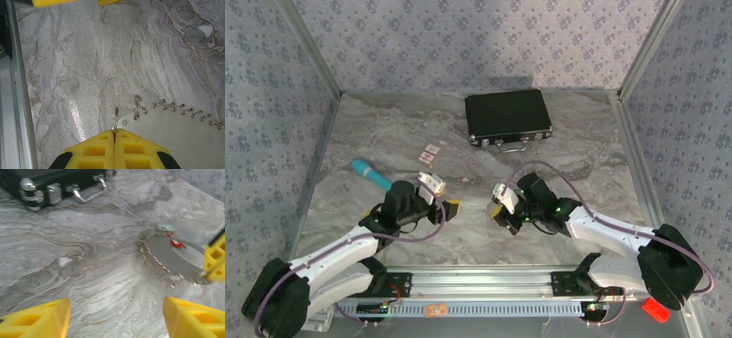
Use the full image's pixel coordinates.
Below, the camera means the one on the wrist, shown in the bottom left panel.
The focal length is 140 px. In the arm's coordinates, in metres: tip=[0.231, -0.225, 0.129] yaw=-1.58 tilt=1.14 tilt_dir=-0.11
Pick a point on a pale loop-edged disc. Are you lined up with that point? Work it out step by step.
Pale loop-edged disc: at (168, 256)
Where the gripper would land, going straight down: (98, 334)
Gap right in the image: about 0.135 m
Gap up in the image: about 0.146 m
Image right, in the arm's axes = (cos(yaw), sin(yaw)) = (cos(-1.58), sin(-1.58)) = (-0.009, -1.000)
Image up, in the arm's axes = (-sin(yaw), cos(yaw)) = (1.000, -0.009)
Move = gap right * image right + gap up * image up = 0.135 * (-0.009, -1.000) + 0.146 * (1.000, -0.009) = (0.145, -0.136) m
Goal = tip + move = (0.231, -0.225) + (0.145, -0.136) = (0.376, -0.361) m
Length of the move = sqrt(0.145^2 + (-0.136)^2) = 0.199 m
Lined up (within 0.02 m)? 0.199 >= 0.02, so no
